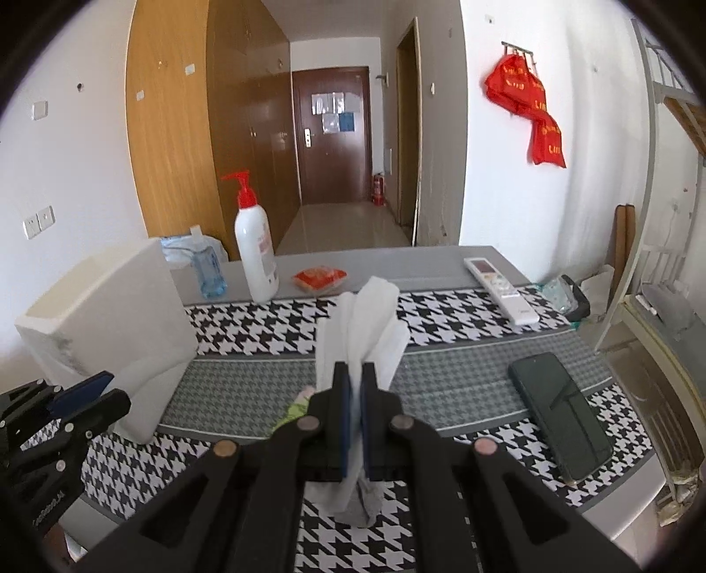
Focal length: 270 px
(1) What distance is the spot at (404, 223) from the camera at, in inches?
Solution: approximately 108.9 inches
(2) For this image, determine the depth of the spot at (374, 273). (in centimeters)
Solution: approximately 45.9 centimeters
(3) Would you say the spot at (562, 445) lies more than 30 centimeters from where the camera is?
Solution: no
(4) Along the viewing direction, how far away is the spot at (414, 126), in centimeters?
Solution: approximately 216.1 centimeters
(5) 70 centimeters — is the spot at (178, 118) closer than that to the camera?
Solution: no
